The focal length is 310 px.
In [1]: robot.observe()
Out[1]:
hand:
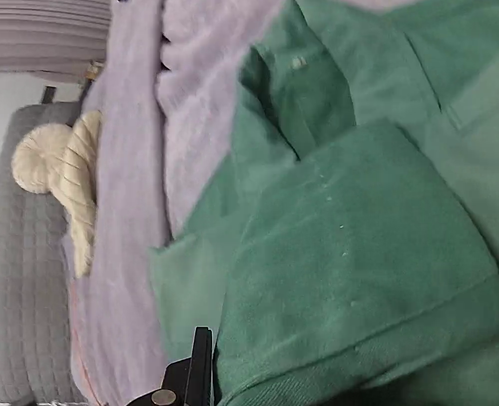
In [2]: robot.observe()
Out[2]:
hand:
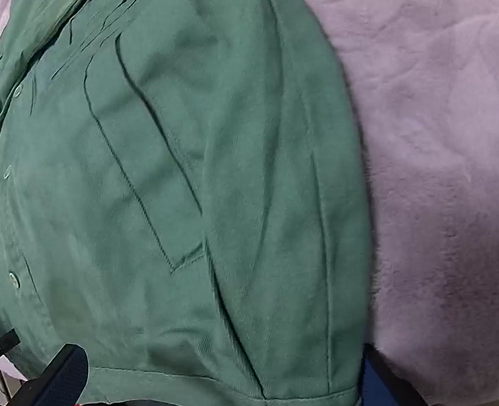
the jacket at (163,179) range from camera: 0.13 m
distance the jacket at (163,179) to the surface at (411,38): 0.11 m
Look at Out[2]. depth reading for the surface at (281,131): 0.10 m
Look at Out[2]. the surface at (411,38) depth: 0.08 m
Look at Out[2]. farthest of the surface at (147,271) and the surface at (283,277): the surface at (147,271)
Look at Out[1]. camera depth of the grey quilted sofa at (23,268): 1.15 m
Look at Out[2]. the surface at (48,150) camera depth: 0.18 m
